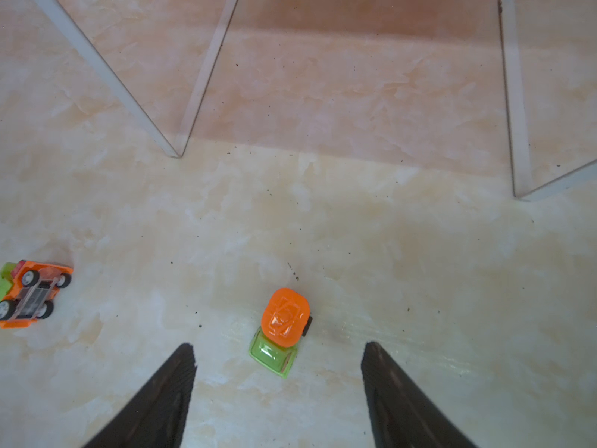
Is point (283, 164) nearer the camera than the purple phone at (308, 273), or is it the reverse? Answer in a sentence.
This photo doesn't show any purple phone.
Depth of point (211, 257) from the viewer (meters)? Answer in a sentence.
The distance between the lens and point (211, 257) is 0.196 meters.
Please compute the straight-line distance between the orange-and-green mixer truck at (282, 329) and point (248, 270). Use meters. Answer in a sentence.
A string stretched from the orange-and-green mixer truck at (282, 329) to point (248, 270) would measure 0.057 meters.
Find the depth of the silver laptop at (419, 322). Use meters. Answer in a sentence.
I don't see any silver laptop in this image.
